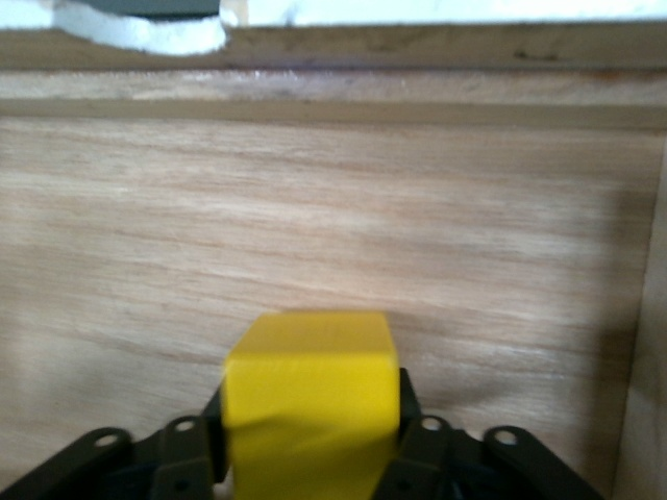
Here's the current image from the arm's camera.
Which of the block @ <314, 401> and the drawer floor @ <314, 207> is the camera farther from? the drawer floor
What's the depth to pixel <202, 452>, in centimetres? 9.9 centimetres
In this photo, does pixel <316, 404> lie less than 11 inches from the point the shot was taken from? yes
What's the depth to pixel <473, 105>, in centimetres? 11.6 centimetres
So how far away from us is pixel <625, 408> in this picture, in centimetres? 15.1 centimetres
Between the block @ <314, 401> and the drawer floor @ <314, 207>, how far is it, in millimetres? 73 millimetres
